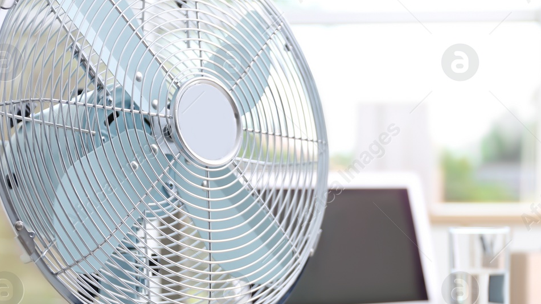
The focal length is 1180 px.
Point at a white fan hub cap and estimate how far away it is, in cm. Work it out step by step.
Position in the image: (207, 122)
Opposite edges: (193, 79), (220, 164)
Span in the image = sqrt((220 - 193)^2 + (164 - 79)^2) = 89 px
Real span ≈ 6.7 cm
Distance = focal length * real span / span in the image = 1180 * 6.7 / 89 = 88.8 cm
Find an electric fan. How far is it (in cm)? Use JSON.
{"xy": [147, 173], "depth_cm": 86.5}
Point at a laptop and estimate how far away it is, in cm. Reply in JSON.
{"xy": [367, 273], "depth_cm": 132.0}
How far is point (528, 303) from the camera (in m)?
1.379
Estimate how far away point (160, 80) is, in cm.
88.0
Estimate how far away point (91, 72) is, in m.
0.862
